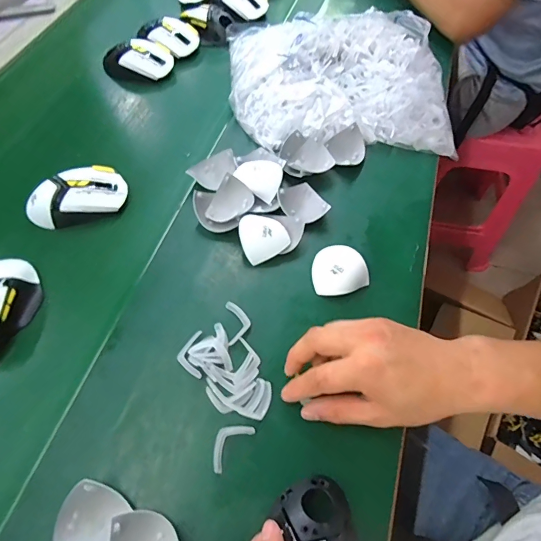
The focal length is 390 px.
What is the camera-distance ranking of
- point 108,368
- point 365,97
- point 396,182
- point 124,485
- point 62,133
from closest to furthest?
point 124,485 < point 108,368 < point 396,182 < point 365,97 < point 62,133

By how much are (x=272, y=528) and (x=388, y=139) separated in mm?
481

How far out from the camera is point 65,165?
75.4 centimetres

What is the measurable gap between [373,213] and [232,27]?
41.3 centimetres

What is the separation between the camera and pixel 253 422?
0.36m

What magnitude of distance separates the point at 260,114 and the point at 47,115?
0.42 metres

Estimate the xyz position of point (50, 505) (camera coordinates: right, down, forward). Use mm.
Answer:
(-191, 204, 343)

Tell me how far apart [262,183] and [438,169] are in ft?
0.83

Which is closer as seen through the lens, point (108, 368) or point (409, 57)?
point (108, 368)

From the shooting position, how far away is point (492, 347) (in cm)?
33.6

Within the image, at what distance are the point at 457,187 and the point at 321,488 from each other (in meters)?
1.33

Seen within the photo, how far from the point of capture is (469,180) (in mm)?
1376

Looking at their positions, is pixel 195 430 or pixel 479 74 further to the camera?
pixel 479 74

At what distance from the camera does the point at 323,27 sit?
0.65 metres

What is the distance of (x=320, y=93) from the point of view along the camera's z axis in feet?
1.83

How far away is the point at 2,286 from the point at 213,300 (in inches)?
8.30

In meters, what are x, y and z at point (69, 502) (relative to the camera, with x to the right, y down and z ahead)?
(-0.164, 0.190, 0.324)

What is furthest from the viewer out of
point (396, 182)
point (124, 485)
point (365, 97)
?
point (365, 97)

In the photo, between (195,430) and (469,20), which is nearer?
(195,430)

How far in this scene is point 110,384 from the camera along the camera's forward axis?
38.8cm

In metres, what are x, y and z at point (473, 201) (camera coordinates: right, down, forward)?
(0.731, -0.250, 1.421)

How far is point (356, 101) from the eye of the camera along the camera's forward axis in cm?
57.7

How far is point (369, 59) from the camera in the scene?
2.069ft
